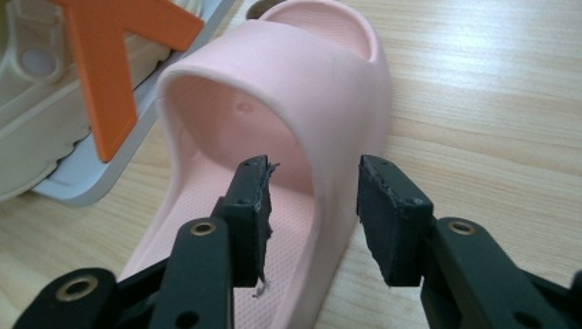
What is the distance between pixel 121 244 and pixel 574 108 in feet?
0.90

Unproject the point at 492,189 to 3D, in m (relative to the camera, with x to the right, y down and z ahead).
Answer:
(0.105, 0.013, 0.154)

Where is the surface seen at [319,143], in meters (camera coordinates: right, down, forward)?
(0.011, -0.008, 0.118)

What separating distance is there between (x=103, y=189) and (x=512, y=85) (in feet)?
0.88

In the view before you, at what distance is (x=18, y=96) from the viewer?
175 millimetres

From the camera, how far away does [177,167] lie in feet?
0.59

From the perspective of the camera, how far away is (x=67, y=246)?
185mm

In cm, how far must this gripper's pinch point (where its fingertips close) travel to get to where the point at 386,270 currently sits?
4.3

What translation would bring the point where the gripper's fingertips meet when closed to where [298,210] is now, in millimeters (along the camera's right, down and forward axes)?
(-4, 19, 52)

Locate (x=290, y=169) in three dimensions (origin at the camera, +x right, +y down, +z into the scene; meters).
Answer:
(0.000, 0.003, 0.176)

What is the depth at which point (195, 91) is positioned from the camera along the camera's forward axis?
15.4cm

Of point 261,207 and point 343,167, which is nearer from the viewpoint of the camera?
point 261,207

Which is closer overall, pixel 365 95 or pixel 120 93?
pixel 365 95

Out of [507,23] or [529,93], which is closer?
[529,93]

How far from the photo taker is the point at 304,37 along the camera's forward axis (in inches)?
4.99

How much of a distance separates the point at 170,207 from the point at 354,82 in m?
0.13

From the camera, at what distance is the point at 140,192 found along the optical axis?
19.5cm

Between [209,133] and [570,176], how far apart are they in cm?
19.4

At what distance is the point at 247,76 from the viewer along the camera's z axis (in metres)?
0.12

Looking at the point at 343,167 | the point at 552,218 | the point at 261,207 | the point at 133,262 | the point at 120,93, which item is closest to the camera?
the point at 261,207

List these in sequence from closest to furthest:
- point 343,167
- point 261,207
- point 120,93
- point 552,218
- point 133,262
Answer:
point 261,207, point 343,167, point 552,218, point 133,262, point 120,93

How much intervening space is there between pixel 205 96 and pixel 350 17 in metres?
0.11

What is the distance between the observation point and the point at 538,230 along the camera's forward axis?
14.1cm

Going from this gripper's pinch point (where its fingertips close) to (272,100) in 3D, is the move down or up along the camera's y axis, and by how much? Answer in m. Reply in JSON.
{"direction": "up", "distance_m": 0.030}

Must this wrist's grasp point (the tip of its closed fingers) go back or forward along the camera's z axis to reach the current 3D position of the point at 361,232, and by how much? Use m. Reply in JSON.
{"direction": "forward", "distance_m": 0.043}

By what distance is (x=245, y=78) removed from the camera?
0.11 m

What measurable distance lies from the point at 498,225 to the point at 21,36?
0.27 metres
